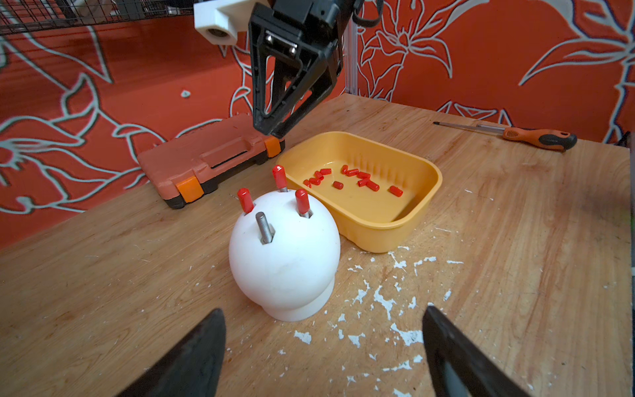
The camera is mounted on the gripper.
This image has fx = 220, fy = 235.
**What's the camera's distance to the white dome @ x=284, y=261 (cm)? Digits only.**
18.7

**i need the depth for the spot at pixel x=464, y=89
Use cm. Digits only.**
64.8

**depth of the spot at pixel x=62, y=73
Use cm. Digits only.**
38.0

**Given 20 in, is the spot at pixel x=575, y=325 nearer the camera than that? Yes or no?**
yes

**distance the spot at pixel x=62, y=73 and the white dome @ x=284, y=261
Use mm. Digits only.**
518

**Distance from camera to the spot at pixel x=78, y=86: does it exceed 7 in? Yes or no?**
yes

